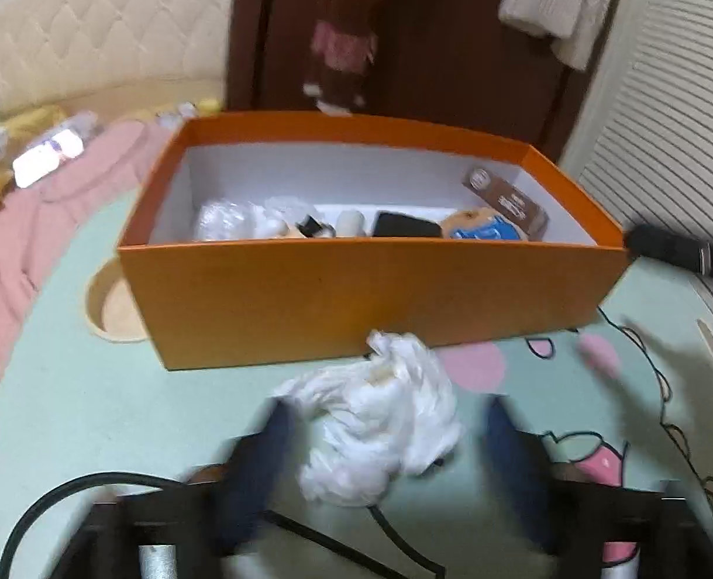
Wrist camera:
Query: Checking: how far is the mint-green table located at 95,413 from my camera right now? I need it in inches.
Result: It's about 4.0 in away.
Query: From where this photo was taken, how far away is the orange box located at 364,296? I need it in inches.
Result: Looks like 4.9 in.
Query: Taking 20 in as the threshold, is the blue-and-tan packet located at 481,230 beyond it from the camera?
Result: no
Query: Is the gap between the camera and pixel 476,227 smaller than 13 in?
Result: yes
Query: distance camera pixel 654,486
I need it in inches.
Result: Looks like 3.9 in.
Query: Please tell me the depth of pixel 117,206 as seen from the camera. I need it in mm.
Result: About 209 mm.
